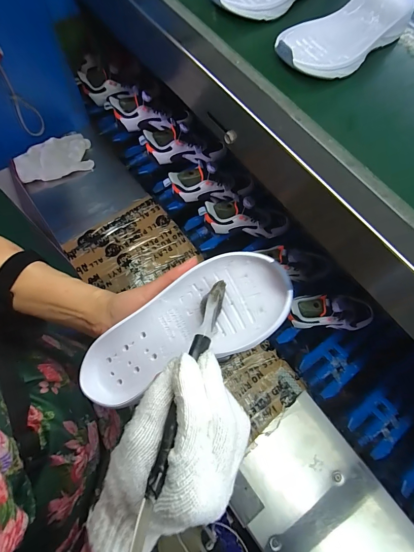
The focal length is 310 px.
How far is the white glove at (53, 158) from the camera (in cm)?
75.5
